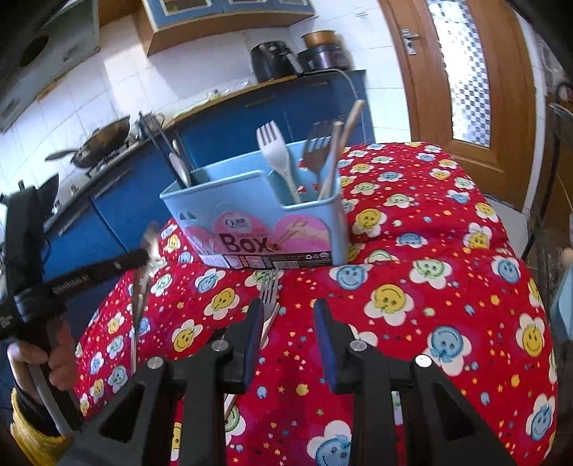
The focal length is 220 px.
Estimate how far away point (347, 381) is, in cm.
6.4
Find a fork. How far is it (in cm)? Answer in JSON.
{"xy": [269, 138], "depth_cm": 20.2}
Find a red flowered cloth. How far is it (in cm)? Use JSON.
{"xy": [434, 280], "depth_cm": 15.5}
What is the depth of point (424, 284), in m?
0.156
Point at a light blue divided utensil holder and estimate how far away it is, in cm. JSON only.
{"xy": [241, 183], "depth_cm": 16.9}
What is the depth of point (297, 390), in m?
0.131
